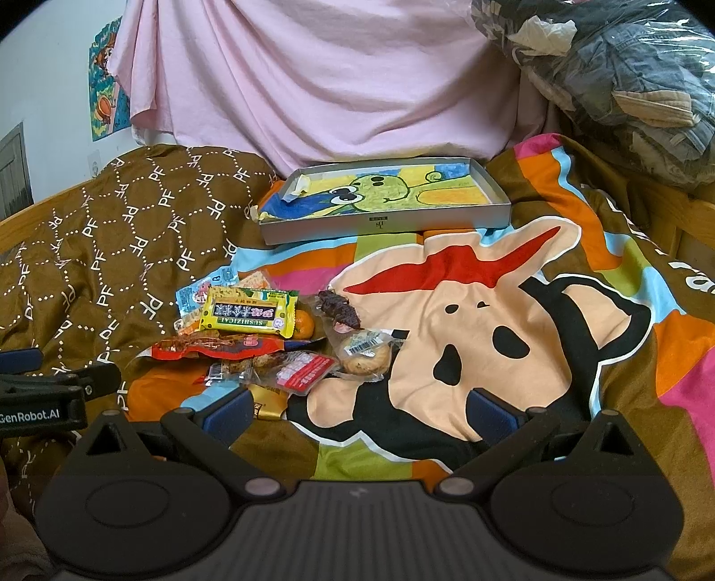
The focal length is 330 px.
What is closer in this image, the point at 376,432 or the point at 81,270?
the point at 376,432

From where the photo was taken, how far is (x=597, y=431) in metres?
0.065

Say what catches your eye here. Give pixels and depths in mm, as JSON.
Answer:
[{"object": "pink sheet", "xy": [313, 80], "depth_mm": 535}, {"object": "grey tray", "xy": [383, 223], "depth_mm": 420}, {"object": "yellow packet", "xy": [248, 313], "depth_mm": 337}]

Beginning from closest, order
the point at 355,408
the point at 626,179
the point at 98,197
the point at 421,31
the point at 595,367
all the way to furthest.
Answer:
the point at 595,367
the point at 355,408
the point at 626,179
the point at 98,197
the point at 421,31

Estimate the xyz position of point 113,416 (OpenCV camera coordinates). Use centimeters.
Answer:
(-6.8, 2.9, 7.0)

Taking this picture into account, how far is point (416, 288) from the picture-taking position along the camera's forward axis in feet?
1.189

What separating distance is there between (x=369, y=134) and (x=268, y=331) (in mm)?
447

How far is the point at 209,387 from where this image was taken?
29.2 cm

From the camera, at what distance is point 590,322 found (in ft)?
0.708

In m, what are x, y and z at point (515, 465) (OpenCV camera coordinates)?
(0.034, 0.034, 0.062)

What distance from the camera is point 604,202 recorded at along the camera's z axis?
364mm

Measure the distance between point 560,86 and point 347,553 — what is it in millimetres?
596

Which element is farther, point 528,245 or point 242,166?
point 242,166

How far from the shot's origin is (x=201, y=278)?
0.421 metres

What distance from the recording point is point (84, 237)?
0.381 metres

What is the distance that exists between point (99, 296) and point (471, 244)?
1.650 feet

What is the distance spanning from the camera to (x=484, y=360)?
26.2 centimetres

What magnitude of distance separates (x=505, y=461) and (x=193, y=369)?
1.029 feet
